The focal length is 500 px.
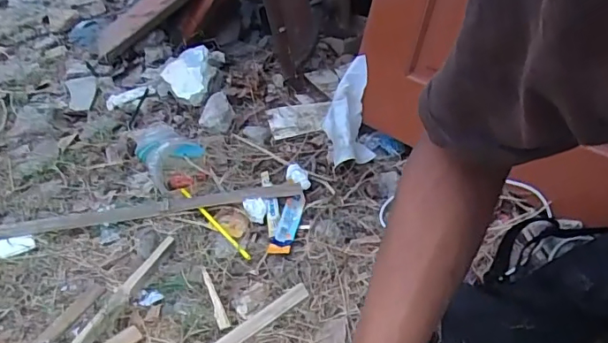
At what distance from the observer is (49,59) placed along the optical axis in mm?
1167

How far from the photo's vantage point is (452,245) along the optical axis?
356 mm

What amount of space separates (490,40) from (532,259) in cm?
48.4

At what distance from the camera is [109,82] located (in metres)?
1.072

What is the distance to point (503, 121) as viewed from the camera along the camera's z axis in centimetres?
28.6

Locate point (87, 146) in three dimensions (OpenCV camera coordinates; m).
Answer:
(-0.392, -0.045, 0.897)

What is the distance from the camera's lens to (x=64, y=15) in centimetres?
130.7

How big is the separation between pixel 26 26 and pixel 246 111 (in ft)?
2.462

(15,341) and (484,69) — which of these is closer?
(484,69)

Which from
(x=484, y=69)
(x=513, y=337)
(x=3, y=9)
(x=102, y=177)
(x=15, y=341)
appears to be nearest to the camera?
(x=484, y=69)

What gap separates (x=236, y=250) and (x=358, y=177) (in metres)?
0.254

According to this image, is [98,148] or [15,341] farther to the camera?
[98,148]

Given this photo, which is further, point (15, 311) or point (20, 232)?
point (20, 232)

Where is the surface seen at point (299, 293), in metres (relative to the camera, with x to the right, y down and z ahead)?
(-0.005, 0.136, 0.552)

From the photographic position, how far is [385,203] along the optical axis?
784 mm

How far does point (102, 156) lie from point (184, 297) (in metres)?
0.365

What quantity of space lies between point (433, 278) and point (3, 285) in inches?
22.99

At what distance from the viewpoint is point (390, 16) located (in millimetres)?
890

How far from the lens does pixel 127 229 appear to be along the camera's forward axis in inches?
29.07

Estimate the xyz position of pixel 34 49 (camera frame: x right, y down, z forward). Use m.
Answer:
(-0.655, -0.297, 1.207)

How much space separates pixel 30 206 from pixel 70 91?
1.145 ft

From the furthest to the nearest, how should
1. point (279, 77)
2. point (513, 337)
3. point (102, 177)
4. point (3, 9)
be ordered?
1. point (3, 9)
2. point (279, 77)
3. point (102, 177)
4. point (513, 337)

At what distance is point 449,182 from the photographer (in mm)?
350
